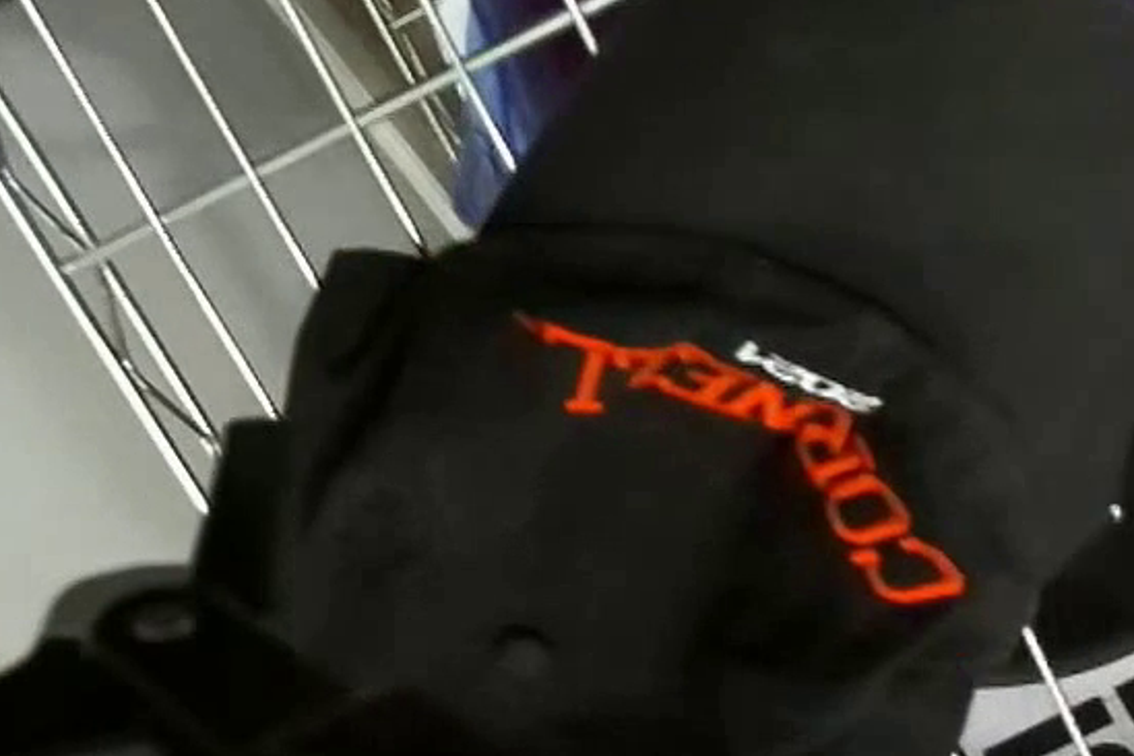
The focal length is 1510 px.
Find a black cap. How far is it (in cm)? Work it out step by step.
Position in the image: (757, 306)
Endpoints: (510, 181), (1063, 566)
Size in pixels = sqrt((1063 - 510)^2 + (566 - 181)^2) = 674 px
Physical size ≈ 14.3 cm
Depth = focal length * physical size / size in pixels = 1510 * 14.3 / 674 = 32.0 cm
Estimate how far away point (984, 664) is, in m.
0.342
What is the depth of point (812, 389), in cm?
31.0
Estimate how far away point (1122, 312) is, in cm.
29.4
